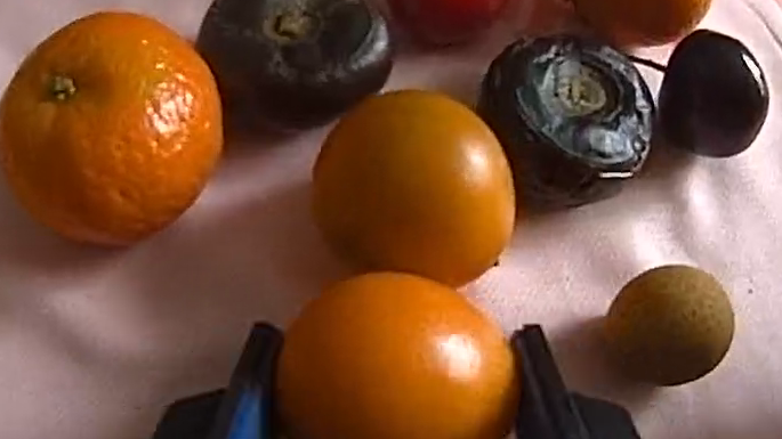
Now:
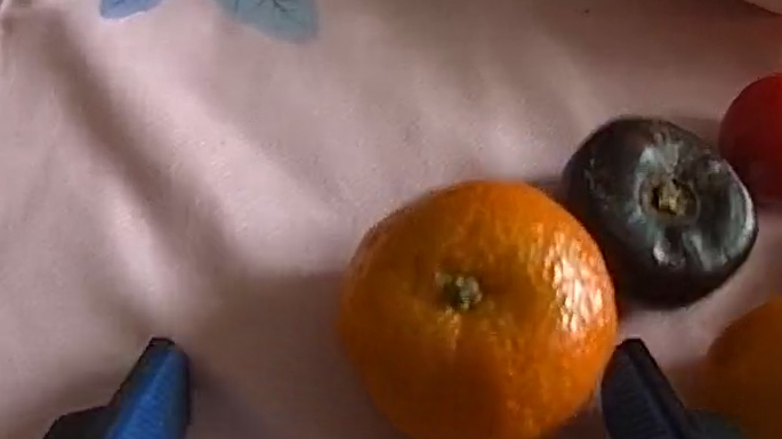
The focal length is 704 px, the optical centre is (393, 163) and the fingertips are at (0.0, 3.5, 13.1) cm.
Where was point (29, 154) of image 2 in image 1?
out of view
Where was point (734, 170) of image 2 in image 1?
[384, 8]
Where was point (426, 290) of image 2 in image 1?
[36, 90]
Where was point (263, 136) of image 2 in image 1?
out of view
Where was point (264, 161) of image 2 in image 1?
out of view
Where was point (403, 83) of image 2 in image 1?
out of view
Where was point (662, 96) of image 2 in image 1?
out of view
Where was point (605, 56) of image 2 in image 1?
out of view
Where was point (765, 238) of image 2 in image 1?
[437, 71]
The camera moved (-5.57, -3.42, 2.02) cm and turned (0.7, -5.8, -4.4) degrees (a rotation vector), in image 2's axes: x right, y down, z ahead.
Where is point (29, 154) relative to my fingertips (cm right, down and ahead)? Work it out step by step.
Same point in image 1: out of view, so can't triangulate
Depth ≈ 13.9 cm
Right of the camera ≈ -8.0 cm
Down from the camera ≈ -0.2 cm
Offset = (right, down, depth) - fingertips = (-8.0, -0.2, 13.9) - (0.0, 3.5, 13.1) = (-8.0, -3.7, 0.8) cm
Between the fingers? no
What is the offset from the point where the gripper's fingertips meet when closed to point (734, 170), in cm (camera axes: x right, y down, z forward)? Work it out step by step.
Same point in image 1: (384, 8)
Lens distortion: too large to triangulate
Depth ≈ 14.3 cm
Right of the camera ≈ 7.6 cm
Down from the camera ≈ 0.2 cm
Offset = (right, down, depth) - fingertips = (7.6, 0.2, 14.3) - (0.0, 3.5, 13.1) = (7.6, -3.3, 1.2) cm
Between the fingers? no
